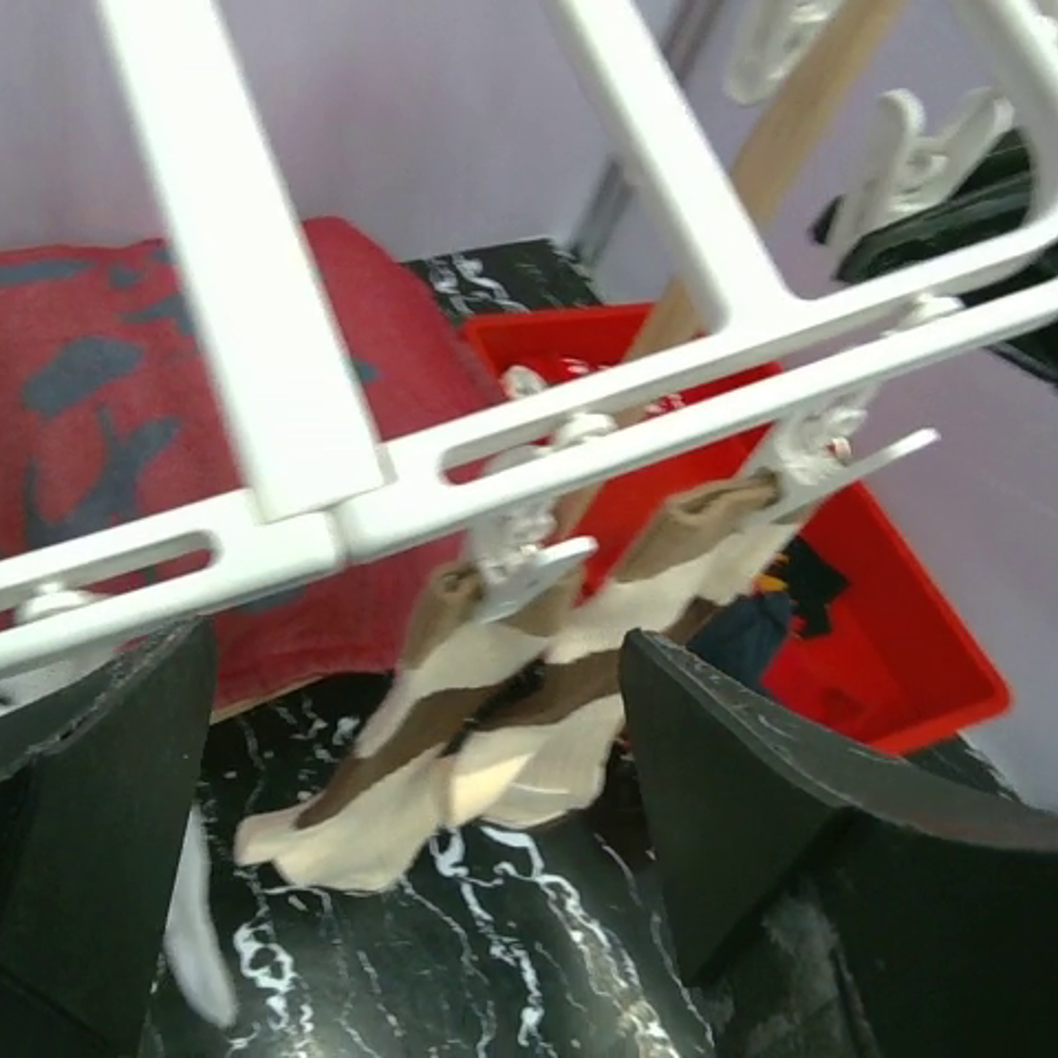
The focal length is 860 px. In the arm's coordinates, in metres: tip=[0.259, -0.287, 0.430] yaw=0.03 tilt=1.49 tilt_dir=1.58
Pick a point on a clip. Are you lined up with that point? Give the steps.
Clip: pixel (911, 170)
Going straight down, the gripper lands at: (249, 992)
Offset right in the image ≈ 0.120 m
Offset up in the image ≈ 0.134 m
Image right, in the arm's axes = (cos(yaw), sin(yaw)) = (cos(0.03), sin(0.03)) = (1.000, 0.030)
Image up, in the arm's axes = (-sin(yaw), cos(yaw)) = (-0.030, 1.000)
Move = offset right × image right + offset up × image up = 0.120 × (1.000, 0.030) + 0.134 × (-0.030, 1.000) = (0.116, 0.138) m
Goal = tip + move = (0.259, -0.287) + (0.116, 0.138) = (0.375, -0.149) m
Length of the move = √(0.116² + 0.138²) = 0.180 m
Lined up (within 0.02 m)? 0.180 ≥ 0.02, so no
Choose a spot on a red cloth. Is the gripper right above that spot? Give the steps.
Red cloth: pixel (49, 417)
Going straight down, the gripper lands at: (249, 992)
Offset right in the image ≈ -0.150 m
Offset up in the image ≈ 0.248 m
Image right, in the arm's axes = (cos(yaw), sin(yaw)) = (cos(0.03), sin(0.03)) = (1.000, 0.030)
Image up, in the arm's axes = (-sin(yaw), cos(yaw)) = (-0.030, 1.000)
Move = offset right × image right + offset up × image up = -0.150 × (1.000, 0.030) + 0.248 × (-0.030, 1.000) = (-0.157, 0.243) m
Goal = tip + move = (0.259, -0.287) + (-0.157, 0.243) = (0.102, -0.044) m
Length of the move = √((-0.157)² + 0.243²) = 0.289 m
Lined up (within 0.02 m)? 0.289 ≥ 0.02, so no
